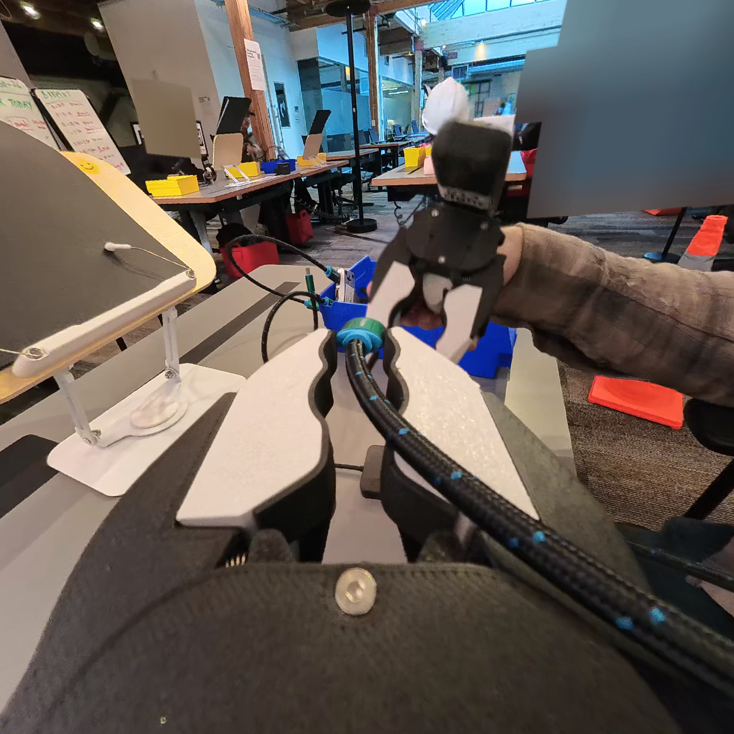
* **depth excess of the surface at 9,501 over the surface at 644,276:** 7 cm.
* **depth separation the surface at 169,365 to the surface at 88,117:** 83 cm.
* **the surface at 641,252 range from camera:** 272 cm.
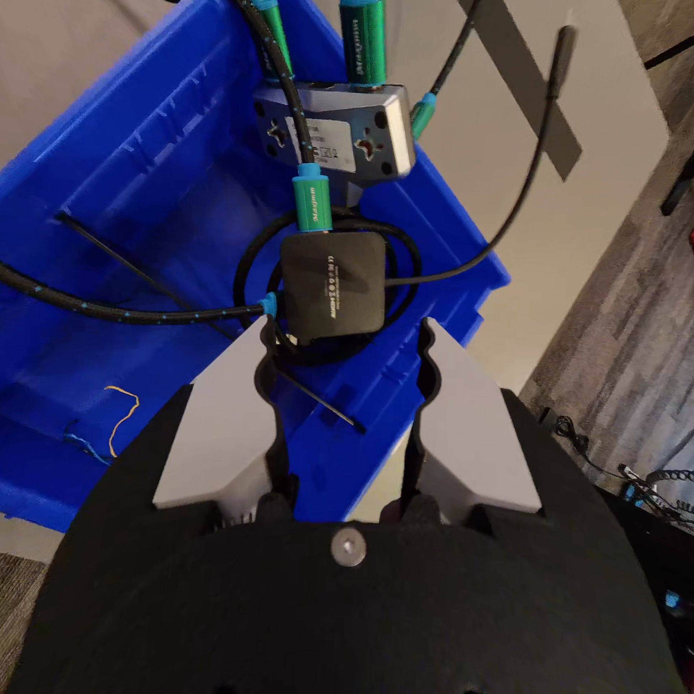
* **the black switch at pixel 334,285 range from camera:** 17 cm.
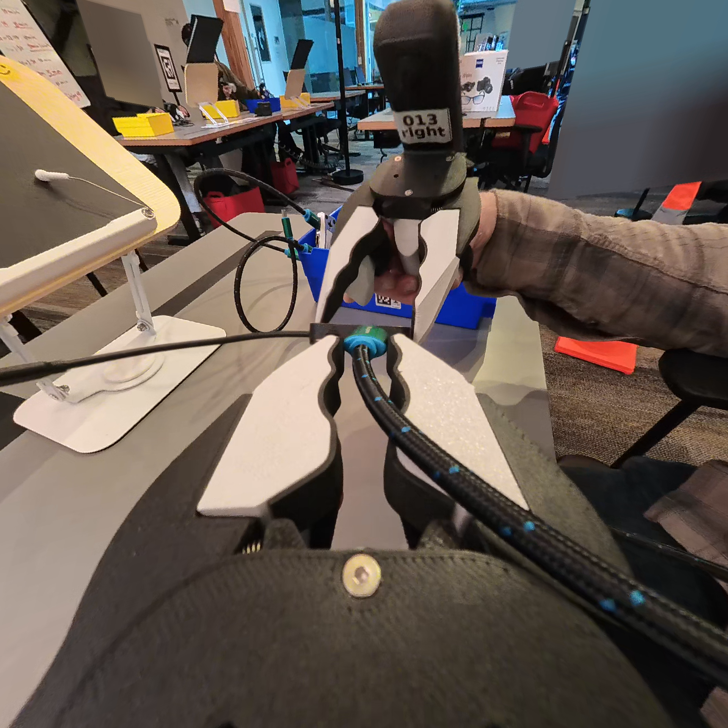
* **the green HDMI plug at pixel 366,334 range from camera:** 13 cm.
